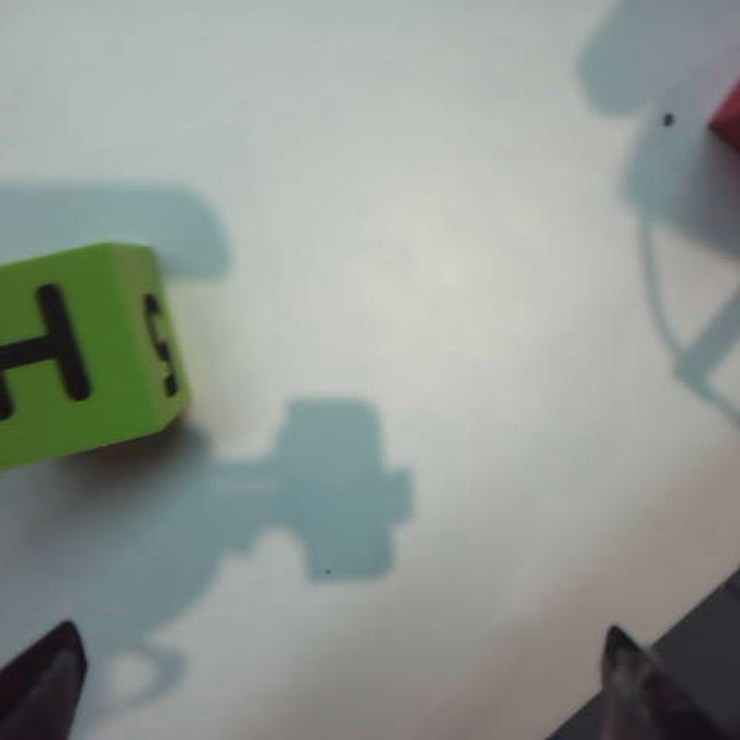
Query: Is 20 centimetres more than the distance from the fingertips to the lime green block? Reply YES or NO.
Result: YES
